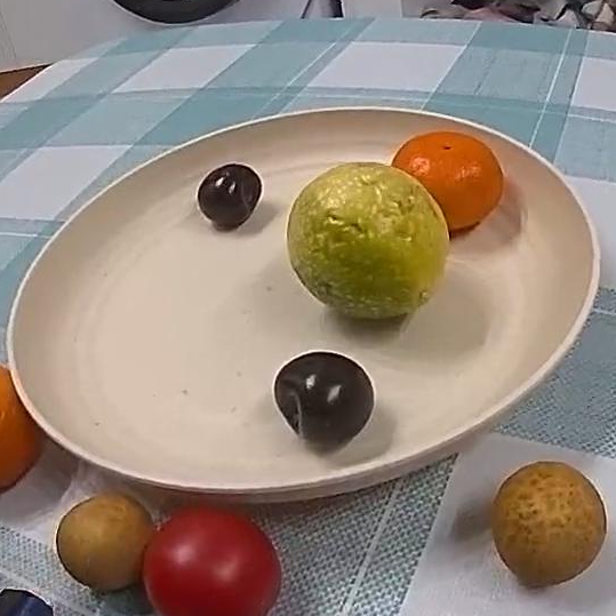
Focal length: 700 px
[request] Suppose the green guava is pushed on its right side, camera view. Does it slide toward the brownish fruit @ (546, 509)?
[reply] no
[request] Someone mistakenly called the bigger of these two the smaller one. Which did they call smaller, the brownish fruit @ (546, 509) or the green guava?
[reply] the green guava
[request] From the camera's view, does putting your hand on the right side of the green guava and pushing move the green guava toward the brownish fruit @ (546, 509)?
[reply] no
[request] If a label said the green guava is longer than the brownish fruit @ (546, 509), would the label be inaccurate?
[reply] no
